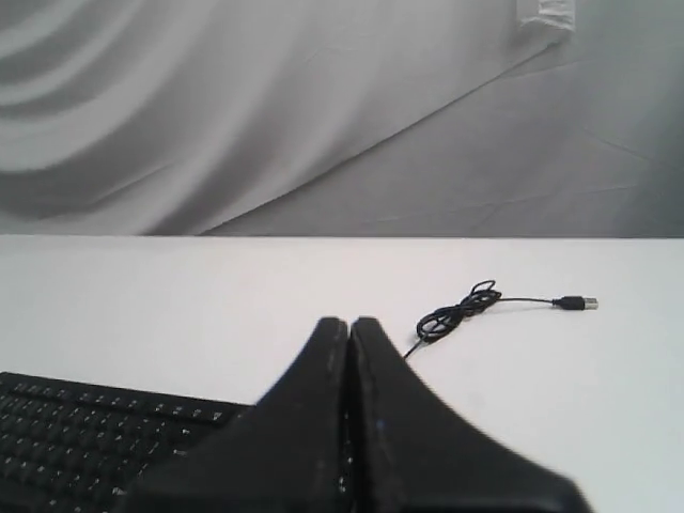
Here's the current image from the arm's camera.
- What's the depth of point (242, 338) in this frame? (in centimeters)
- 57.2 centimeters
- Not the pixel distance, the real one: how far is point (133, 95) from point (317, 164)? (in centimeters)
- 47.8 centimeters
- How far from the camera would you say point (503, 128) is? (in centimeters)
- 104.2 centimeters
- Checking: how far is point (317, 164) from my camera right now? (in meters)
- 1.209 meters
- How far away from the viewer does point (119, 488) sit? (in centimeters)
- 37.0 centimeters
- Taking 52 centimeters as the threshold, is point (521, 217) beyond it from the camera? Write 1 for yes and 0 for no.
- 1
